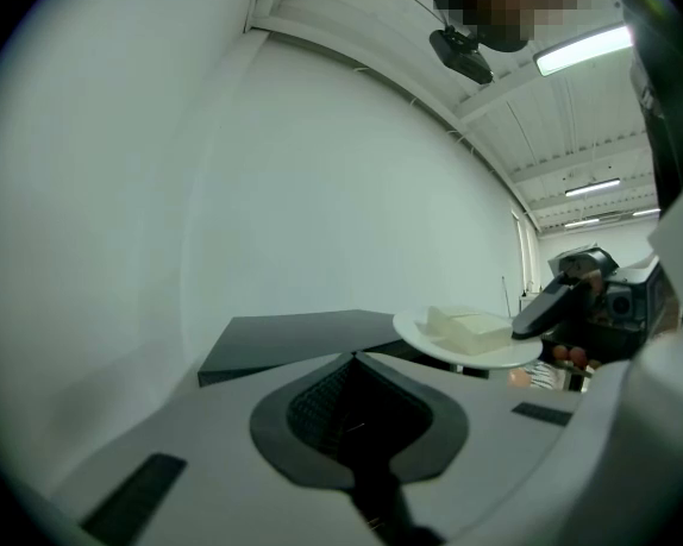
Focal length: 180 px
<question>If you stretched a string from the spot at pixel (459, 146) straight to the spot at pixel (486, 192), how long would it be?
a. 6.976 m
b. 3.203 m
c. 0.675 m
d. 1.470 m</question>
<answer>c.</answer>
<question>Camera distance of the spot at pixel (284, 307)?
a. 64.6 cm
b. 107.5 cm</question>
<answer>a.</answer>
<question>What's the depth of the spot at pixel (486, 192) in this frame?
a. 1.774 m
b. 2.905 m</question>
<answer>a.</answer>
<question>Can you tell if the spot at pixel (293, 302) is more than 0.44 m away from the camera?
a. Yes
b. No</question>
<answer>a.</answer>
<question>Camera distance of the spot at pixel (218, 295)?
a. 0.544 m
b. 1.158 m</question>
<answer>a.</answer>
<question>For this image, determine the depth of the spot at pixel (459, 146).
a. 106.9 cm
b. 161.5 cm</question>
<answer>b.</answer>
